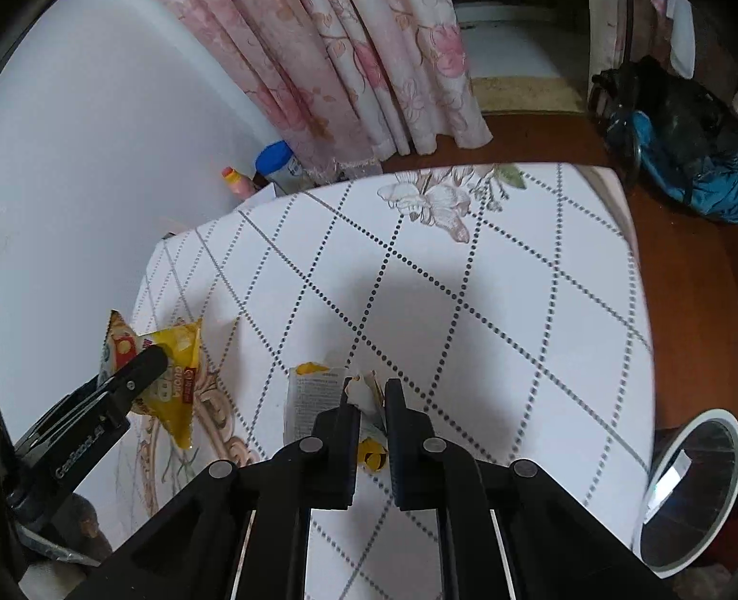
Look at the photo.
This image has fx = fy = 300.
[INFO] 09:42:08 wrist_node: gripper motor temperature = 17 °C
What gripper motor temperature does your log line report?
17 °C
If you stretched a string from point 620,379 straight to the desk located at 470,298, how long would it be?
Approx. 111mm
Distance of the desk located at 470,298 from camera < 280mm? (yes/no)
Yes
please estimate depth for point 620,379
Approx. 122mm
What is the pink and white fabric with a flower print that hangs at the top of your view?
A floral curtain
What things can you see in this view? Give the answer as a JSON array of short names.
["table", "black gripper", "yellow wrapper", "white and yellow packet", "floral curtain", "container with a blue lid", "bottle with a yellow and orange top", "round bin", "blue and black bags"]
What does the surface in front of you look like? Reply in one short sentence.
It is a white tabletop with a dotted diamond pattern and printed flowers.
